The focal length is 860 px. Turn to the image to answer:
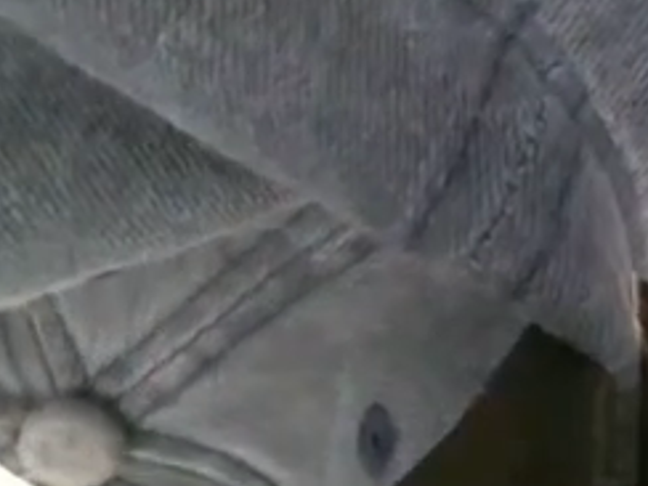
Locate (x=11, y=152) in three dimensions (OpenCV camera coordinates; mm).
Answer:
(-33, -10, 103)

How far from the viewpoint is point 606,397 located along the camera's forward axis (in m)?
0.078

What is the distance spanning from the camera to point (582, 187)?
8.0 centimetres

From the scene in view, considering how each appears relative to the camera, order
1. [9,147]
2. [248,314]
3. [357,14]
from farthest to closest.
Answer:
1. [248,314]
2. [9,147]
3. [357,14]

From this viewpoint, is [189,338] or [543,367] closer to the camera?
[543,367]

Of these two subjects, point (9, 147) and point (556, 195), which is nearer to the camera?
point (556, 195)

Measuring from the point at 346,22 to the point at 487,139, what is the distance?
1.7 cm

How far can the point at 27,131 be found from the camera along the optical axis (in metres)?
0.101

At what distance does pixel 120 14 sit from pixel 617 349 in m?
0.057

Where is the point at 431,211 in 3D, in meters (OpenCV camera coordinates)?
(0.010, -0.003, 0.082)

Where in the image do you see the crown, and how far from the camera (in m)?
(582,250), 0.082 m

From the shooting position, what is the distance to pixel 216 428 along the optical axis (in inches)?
5.52

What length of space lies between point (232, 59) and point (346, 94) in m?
0.011

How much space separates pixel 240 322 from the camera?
0.129 meters

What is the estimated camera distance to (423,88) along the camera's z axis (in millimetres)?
79

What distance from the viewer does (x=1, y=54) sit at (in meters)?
0.096

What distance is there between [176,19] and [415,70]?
0.072 ft

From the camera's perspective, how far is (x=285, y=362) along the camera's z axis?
12.8 centimetres
